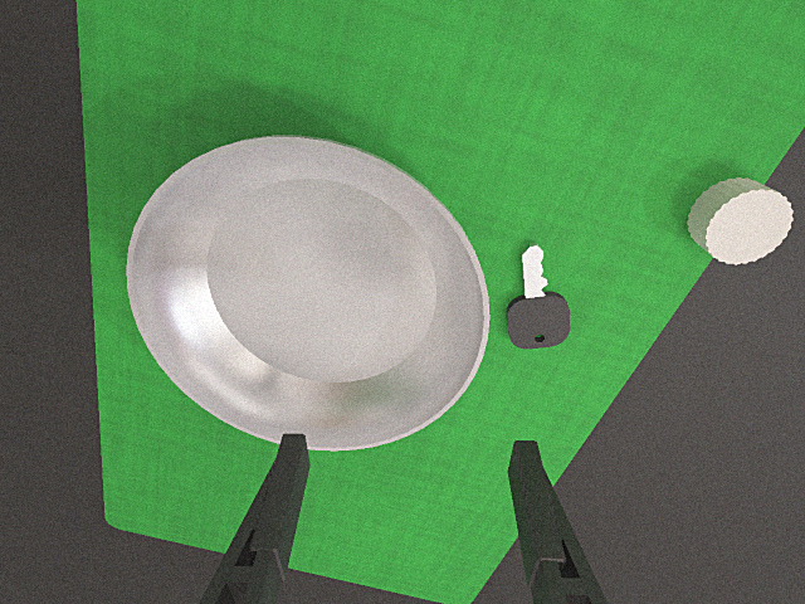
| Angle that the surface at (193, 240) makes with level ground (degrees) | 37 |
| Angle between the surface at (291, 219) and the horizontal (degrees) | 0 |
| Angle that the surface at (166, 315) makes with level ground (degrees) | 58 |
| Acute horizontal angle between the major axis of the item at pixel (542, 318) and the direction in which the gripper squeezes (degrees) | 78 |
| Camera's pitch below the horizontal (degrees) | 60 |
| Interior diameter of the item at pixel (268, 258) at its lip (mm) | 122 |
